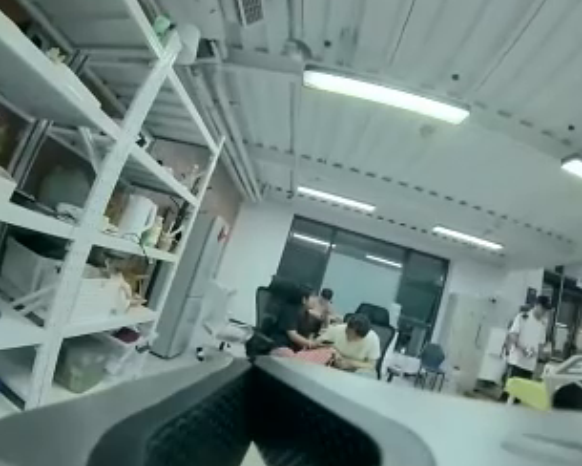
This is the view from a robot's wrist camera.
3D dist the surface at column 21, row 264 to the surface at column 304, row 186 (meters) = 3.6
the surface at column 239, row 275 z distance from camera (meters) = 4.9
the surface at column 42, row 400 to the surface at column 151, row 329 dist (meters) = 0.9
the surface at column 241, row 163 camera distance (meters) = 3.7
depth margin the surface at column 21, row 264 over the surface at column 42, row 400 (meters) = 0.2
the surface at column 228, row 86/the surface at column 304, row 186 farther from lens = surface at column 304, row 186
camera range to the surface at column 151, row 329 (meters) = 1.7
